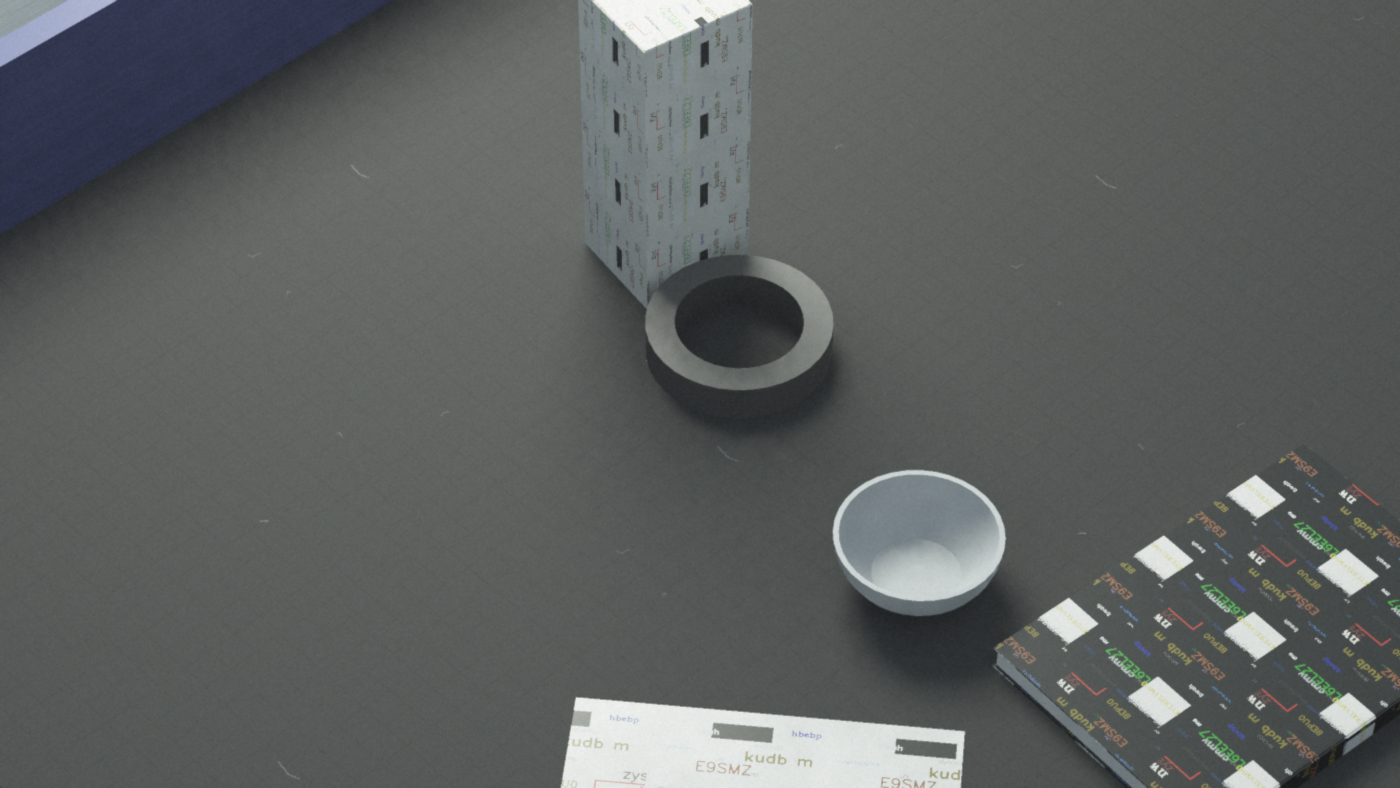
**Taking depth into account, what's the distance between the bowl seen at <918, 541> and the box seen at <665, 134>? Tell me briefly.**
About 0.9 ft, straight-line.

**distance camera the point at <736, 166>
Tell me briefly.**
About 6.9 ft from the camera.

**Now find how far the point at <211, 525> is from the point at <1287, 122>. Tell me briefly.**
~2.4 ft

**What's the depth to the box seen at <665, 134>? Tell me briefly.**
Maybe 6.7 ft.

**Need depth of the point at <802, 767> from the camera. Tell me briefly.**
Around 6.3 ft.

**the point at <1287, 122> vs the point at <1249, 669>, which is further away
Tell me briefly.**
The point at <1287, 122> lies farther out.

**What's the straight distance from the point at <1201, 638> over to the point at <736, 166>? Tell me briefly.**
It's about 1.3 ft.

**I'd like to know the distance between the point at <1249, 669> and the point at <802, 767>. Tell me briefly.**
Roughly 0.8 ft in a straight line.

